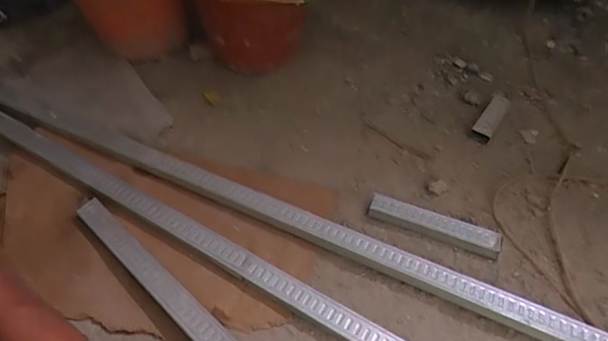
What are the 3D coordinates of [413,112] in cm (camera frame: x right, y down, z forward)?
(20.4, -10.7, 78.9)

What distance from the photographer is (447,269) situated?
56.0 cm

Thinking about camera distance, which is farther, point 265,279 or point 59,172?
point 59,172

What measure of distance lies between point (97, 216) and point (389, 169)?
18.10 inches

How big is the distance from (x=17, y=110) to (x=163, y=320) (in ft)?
1.746

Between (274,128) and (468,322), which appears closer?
(468,322)

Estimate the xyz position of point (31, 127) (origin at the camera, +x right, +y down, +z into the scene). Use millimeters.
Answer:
(-485, -77, 757)

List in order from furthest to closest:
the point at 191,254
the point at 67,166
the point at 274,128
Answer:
the point at 274,128
the point at 67,166
the point at 191,254

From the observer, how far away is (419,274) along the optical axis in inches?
21.78

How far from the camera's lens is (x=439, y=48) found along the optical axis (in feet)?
2.828

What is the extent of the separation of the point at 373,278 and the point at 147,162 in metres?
0.409

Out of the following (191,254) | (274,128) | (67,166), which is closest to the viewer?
(191,254)

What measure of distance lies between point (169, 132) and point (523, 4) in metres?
0.784

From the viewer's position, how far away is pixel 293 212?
0.619 meters

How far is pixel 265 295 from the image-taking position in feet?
1.831

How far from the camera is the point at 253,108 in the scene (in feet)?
2.654

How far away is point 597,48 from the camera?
2.933 ft

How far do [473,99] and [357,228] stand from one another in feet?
1.054

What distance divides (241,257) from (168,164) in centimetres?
21.4

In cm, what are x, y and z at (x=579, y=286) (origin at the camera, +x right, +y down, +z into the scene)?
(36.5, 15.3, 56.3)

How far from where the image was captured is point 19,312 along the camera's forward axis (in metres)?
0.294

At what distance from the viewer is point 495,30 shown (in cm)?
90.3

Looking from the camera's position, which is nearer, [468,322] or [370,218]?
[468,322]
